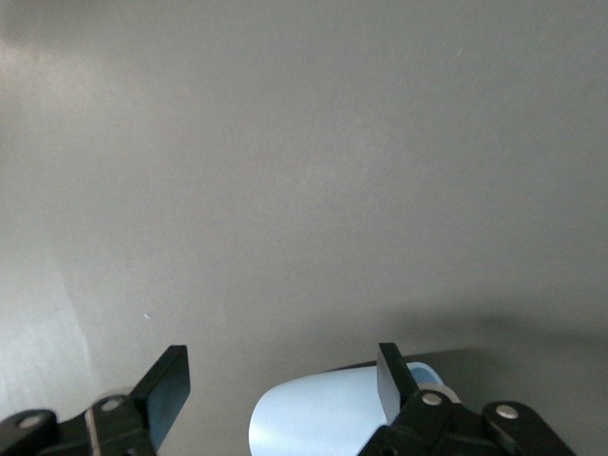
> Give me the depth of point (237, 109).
253 mm
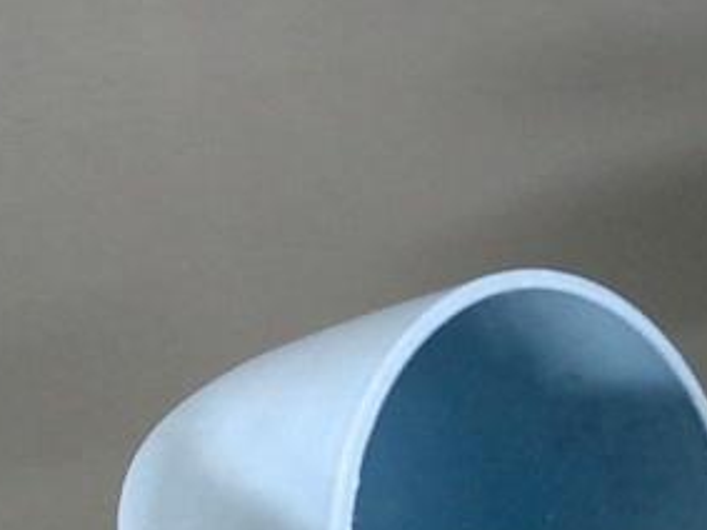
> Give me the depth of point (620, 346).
171 mm
